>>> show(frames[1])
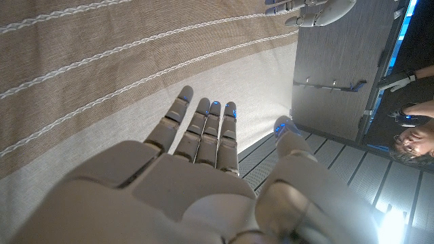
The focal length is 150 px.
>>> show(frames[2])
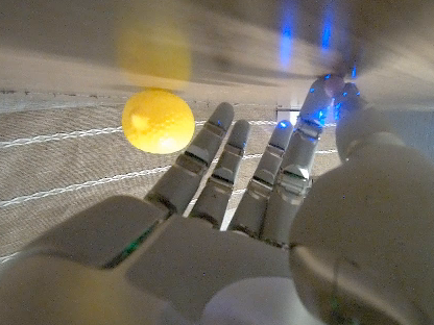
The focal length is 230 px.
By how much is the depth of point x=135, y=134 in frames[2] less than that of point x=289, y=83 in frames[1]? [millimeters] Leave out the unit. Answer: 818
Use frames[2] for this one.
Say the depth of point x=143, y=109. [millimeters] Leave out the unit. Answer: 210
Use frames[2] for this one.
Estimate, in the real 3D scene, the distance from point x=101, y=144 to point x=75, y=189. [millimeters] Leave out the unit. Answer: 106
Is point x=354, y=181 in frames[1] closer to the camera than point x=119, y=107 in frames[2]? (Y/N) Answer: N
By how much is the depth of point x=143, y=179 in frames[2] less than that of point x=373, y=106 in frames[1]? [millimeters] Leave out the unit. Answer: 810
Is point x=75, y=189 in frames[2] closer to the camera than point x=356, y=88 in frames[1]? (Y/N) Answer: Y
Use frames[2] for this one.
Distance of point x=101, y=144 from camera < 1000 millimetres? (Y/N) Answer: Y
